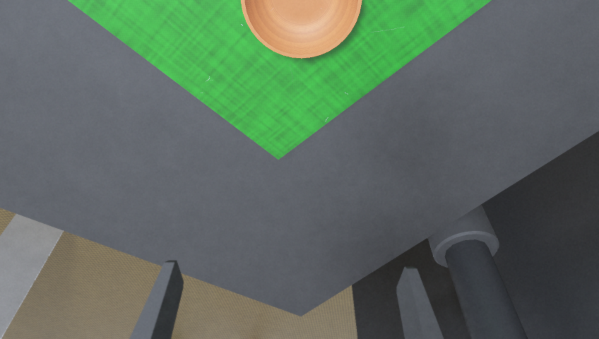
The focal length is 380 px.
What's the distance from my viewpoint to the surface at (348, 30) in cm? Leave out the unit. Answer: 31.9
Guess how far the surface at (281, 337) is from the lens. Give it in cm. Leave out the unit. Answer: 265.8
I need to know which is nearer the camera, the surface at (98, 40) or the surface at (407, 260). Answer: surface at (98, 40)
